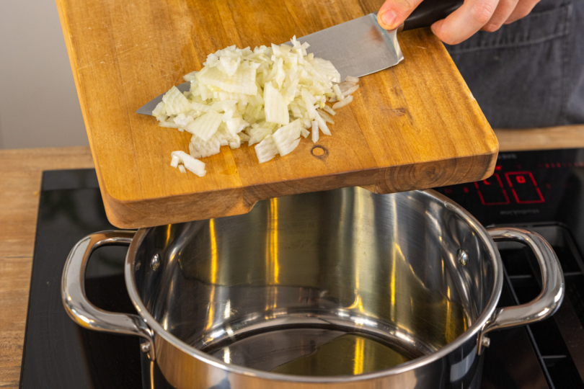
Input: How far back from the lens is the pot handle at pixel (x=83, y=304)?
[A] 515 mm
[B] 979 mm
Output: A
Input: Compared with the pot rim at pixel (x=332, y=379), is the pot interior at pixel (x=318, y=280) closer to the camera?
[A] No
[B] Yes
Output: A
Input: In three-dimensional space, how far apart are the pot interior at pixel (x=318, y=280) and the pot rim at pixel (x=332, y=379)?
[A] 46 mm
[B] 216 mm
[C] 77 mm
[D] 129 mm
Output: B
Input: Need depth of the surface at (x=3, y=289) from the camera.
[A] 665 mm
[B] 333 mm
Output: A
Input: Let me know the depth of the surface at (x=358, y=303).
[A] 357 mm
[B] 677 mm
Output: B
Input: does the surface at (x=439, y=15) sit further than 300 mm away from the lens
[A] Yes
[B] No
Output: A
Input: So how far away from us is the surface at (x=81, y=181) in this picture?
[A] 767 mm
[B] 489 mm
Output: A
